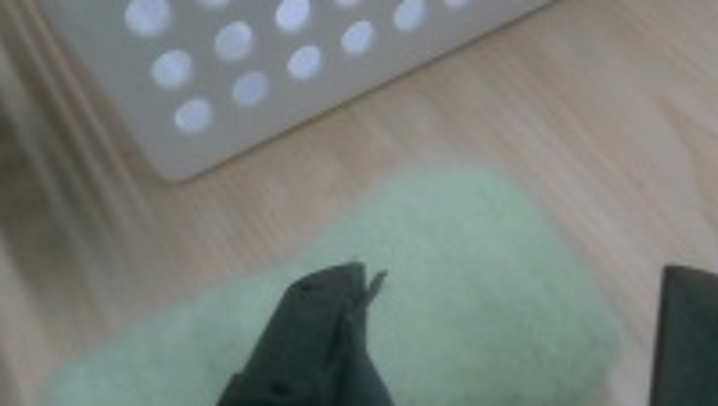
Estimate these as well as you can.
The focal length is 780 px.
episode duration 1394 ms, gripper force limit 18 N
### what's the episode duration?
The episode duration is 1394 ms.

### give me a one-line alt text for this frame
A blurry view of dark gripper fingers over a fuzzy pale-green item on a wood-look surface, beside a grey panel with pale dots.

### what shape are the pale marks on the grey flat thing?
They are round dots.

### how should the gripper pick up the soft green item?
pinch a fold gently and lift

### So how far away from us is the surface at (364, 152) in this picture, in metres? Return JSON.
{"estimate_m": 0.208}

